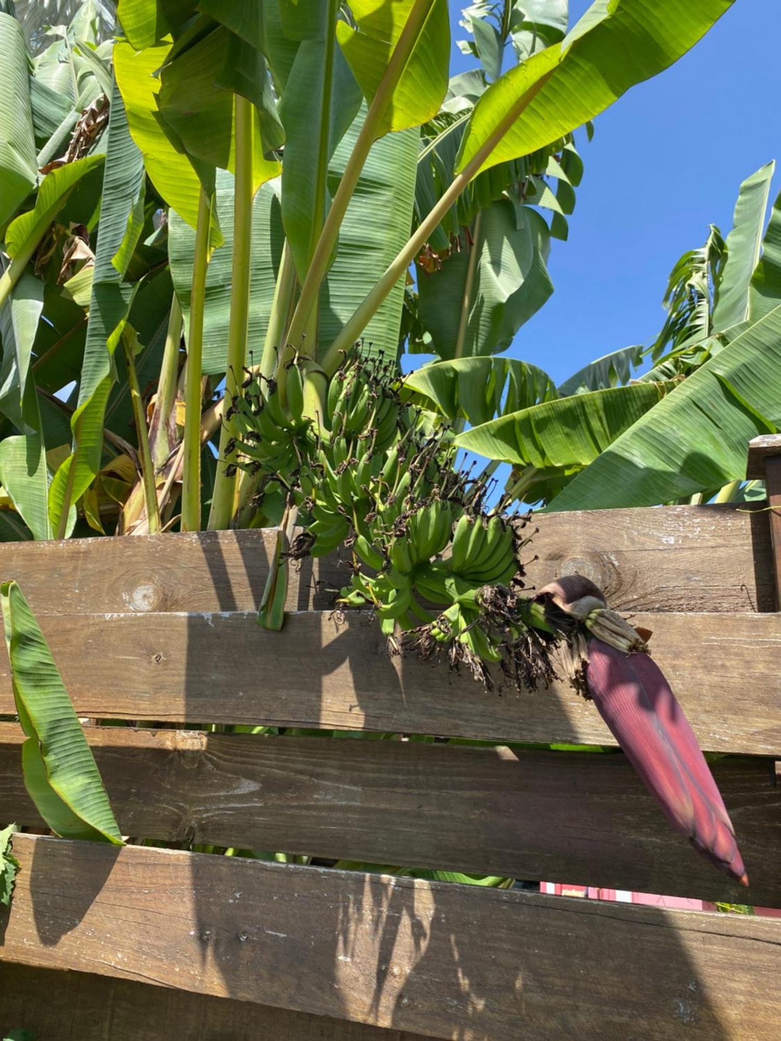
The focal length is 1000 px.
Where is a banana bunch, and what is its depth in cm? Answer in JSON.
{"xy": [391, 508], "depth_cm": 126.4}
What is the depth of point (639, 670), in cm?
106.6
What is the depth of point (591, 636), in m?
1.112
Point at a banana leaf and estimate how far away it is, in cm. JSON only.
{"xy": [102, 315], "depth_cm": 196.0}
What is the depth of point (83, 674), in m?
1.635
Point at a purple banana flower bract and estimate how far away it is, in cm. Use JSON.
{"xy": [663, 750], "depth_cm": 101.7}
